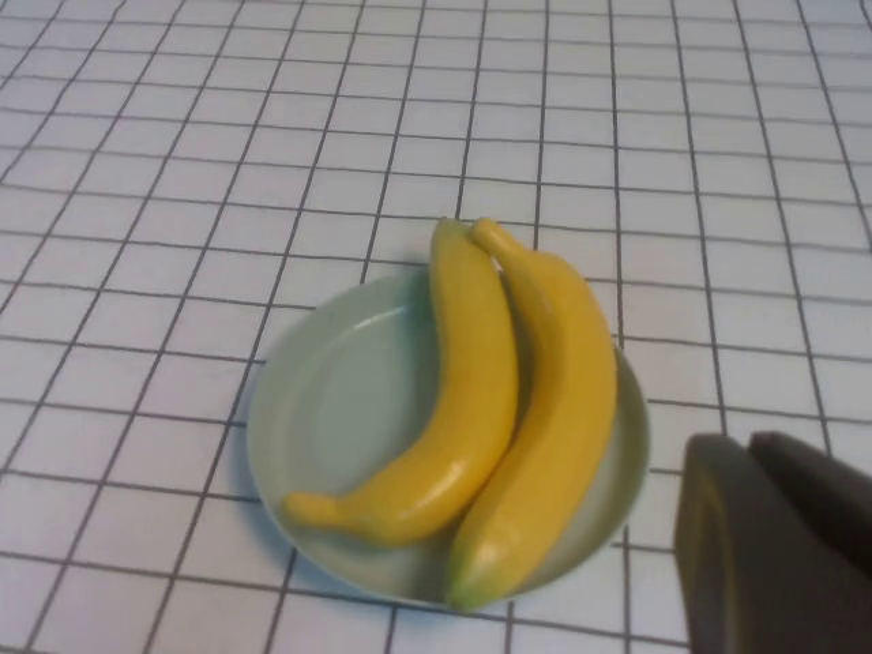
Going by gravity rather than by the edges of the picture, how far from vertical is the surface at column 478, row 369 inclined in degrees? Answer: 87°.
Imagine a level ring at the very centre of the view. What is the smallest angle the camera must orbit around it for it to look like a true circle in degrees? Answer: 40°.
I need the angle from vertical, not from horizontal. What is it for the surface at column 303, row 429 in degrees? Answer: 89°.
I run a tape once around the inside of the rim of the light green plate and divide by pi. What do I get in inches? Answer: 6.9 inches.
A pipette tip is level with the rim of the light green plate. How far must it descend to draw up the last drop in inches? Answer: 0.5 inches.
